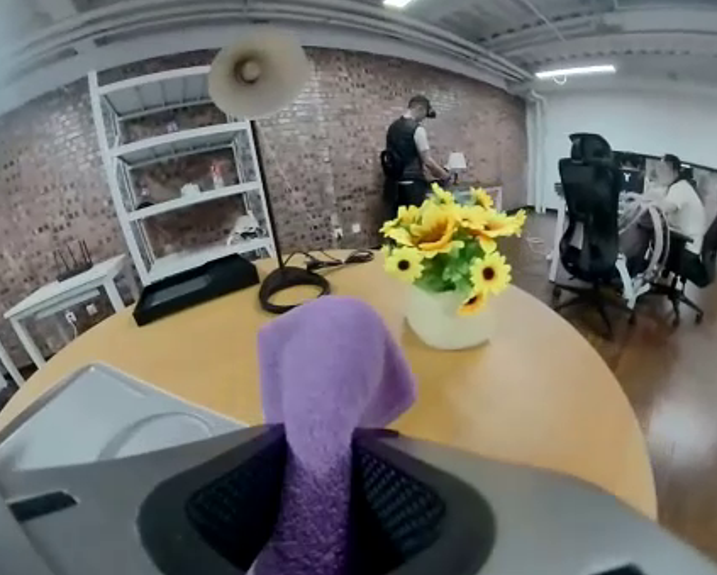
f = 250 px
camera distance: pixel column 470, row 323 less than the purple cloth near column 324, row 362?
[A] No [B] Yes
[A]
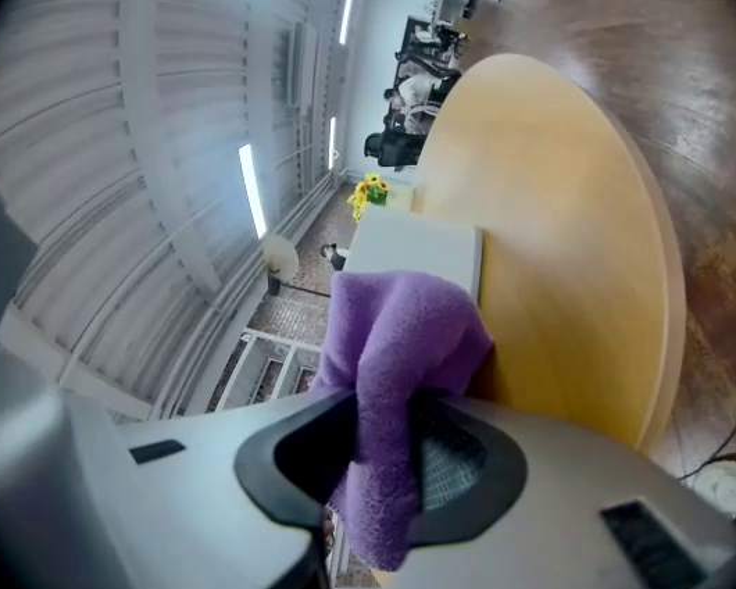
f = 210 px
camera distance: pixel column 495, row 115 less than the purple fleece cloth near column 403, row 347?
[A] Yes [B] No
[B]
